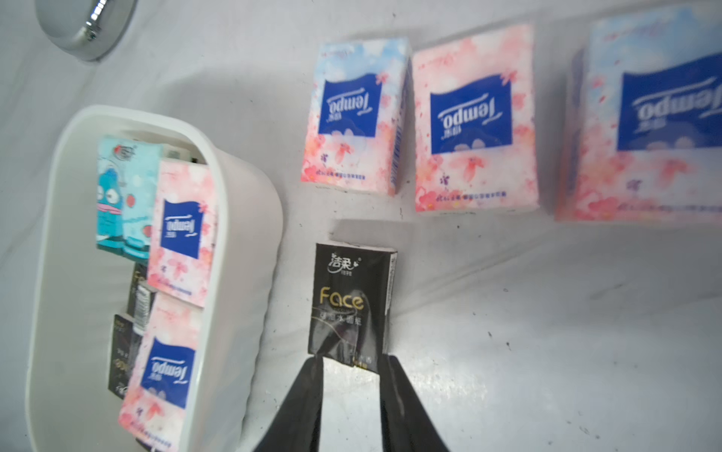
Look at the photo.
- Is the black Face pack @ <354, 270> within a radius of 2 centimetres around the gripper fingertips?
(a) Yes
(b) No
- (b) No
